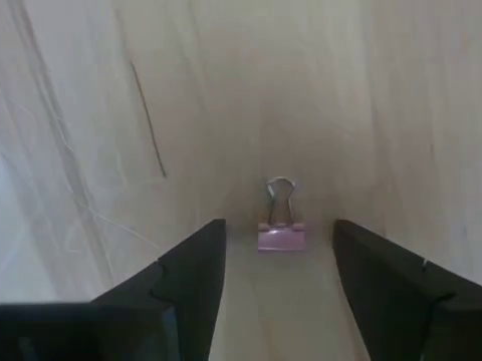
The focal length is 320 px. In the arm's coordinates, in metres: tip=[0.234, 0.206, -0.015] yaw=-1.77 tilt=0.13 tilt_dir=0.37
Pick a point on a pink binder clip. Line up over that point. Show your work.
Pink binder clip: at (281, 236)
Spot straight below the gripper: (290, 234)
Offset right in the image ≈ -0.003 m
Offset up in the image ≈ 0.004 m
Image right, in the arm's axes = (cos(yaw), sin(yaw)) = (cos(-1.77), sin(-1.77)) = (-0.198, -0.980)
Image up, in the arm's axes = (-sin(yaw), cos(yaw)) = (0.980, -0.198)
Move = offset right · image right + offset up · image up = -0.003 · (-0.198, -0.980) + 0.004 · (0.980, -0.198) = (0.005, 0.002) m
Goal = tip + move = (0.234, 0.206) + (0.005, 0.002) = (0.239, 0.208) m
Length of the move = √(0.005² + 0.002²) = 0.005 m
Already lined up (within 0.02 m)? 0.005 < 0.02, so yes
